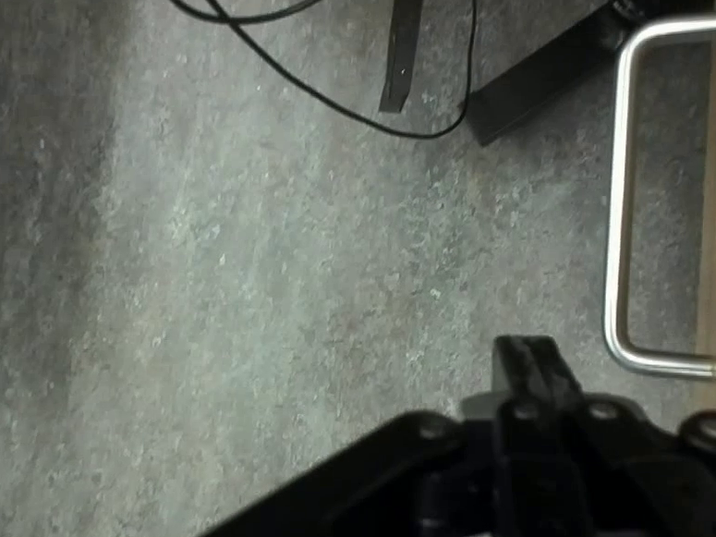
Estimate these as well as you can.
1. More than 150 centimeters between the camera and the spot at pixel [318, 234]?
no
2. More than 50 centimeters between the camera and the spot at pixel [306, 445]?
yes
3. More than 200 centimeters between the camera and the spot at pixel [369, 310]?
no
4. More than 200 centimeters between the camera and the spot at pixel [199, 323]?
no
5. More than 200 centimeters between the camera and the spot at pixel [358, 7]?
no
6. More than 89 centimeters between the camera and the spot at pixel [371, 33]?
yes
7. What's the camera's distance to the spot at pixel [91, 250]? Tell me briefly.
The depth of the spot at pixel [91, 250] is 130.4 centimeters.
